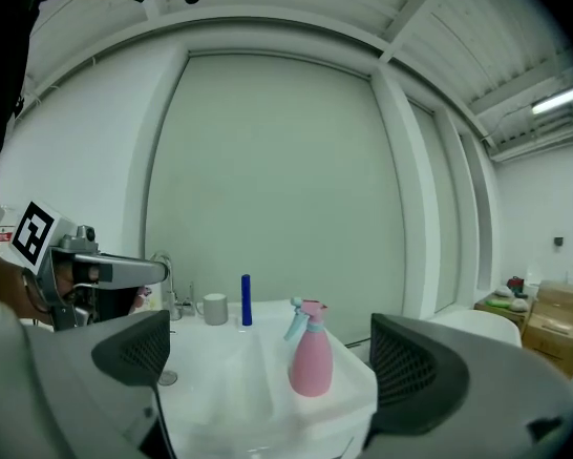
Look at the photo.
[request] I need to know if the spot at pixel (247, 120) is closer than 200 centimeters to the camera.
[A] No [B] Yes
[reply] [B]
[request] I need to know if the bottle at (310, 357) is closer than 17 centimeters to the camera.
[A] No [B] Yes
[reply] [A]
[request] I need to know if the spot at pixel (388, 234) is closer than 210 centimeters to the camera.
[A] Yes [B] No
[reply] [A]
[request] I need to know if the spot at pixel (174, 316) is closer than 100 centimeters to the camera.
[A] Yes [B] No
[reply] [A]
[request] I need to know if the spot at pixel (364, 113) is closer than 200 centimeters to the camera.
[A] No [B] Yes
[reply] [B]
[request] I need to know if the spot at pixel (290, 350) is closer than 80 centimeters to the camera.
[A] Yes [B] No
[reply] [A]
